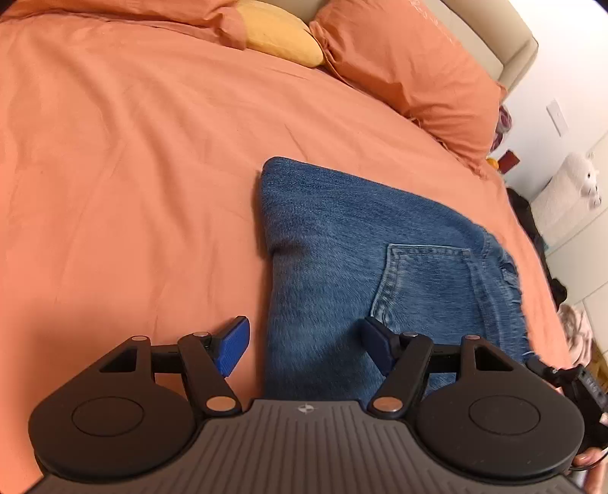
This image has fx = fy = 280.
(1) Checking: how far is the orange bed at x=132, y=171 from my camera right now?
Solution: 158 millimetres
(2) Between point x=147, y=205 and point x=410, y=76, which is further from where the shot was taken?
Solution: point x=410, y=76
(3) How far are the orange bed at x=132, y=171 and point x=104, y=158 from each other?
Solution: 26 millimetres
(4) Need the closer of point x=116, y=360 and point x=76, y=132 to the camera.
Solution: point x=116, y=360
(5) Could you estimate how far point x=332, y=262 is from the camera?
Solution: 164 millimetres
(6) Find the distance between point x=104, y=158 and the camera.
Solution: 150 millimetres
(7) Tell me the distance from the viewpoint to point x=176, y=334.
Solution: 125 millimetres
